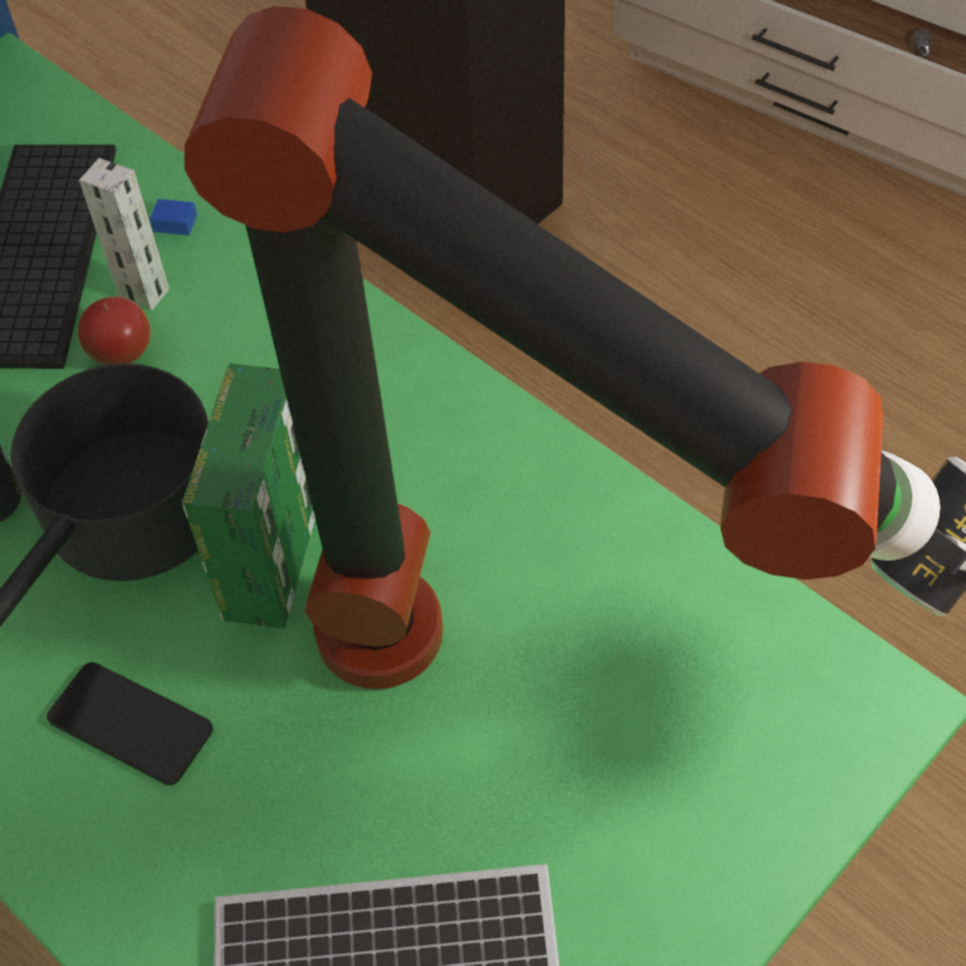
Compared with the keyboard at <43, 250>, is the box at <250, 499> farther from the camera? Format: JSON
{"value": false}

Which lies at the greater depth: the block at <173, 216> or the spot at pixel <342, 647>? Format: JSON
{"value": "block at <173, 216>"}

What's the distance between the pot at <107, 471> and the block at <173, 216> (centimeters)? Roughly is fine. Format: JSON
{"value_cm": 37}

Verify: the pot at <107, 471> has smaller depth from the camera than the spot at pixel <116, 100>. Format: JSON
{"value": true}

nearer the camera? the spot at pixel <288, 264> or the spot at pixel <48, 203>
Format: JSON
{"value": "spot at pixel <288, 264>"}

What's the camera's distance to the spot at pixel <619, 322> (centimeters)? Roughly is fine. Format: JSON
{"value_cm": 97}

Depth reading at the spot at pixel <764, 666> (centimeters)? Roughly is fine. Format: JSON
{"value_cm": 152}

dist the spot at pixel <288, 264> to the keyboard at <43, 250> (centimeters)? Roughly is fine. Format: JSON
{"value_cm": 89}

